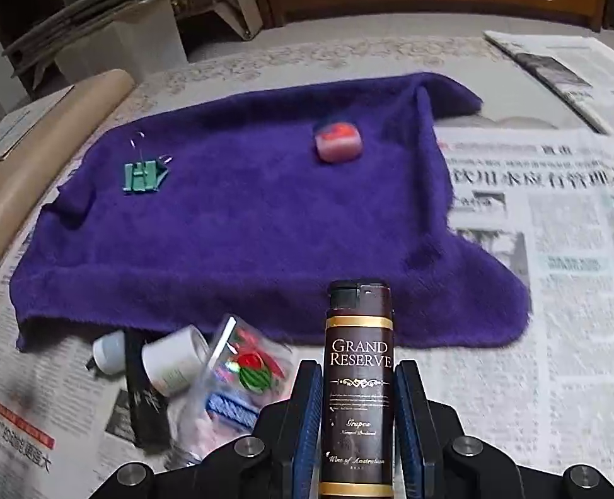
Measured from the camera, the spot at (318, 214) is 25 centimetres away.
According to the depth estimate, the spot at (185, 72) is 53 centimetres from the camera.
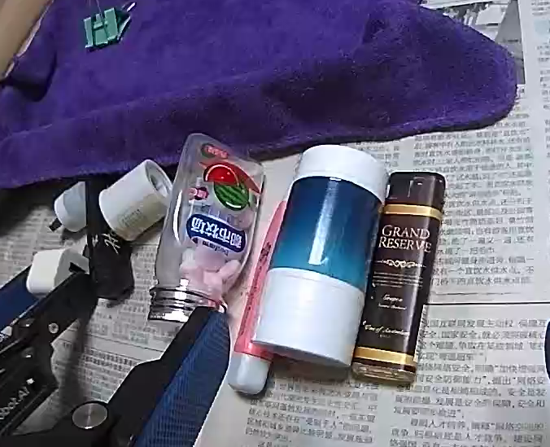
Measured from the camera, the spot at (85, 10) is 40 centimetres away.
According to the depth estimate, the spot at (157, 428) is 8 centimetres from the camera.
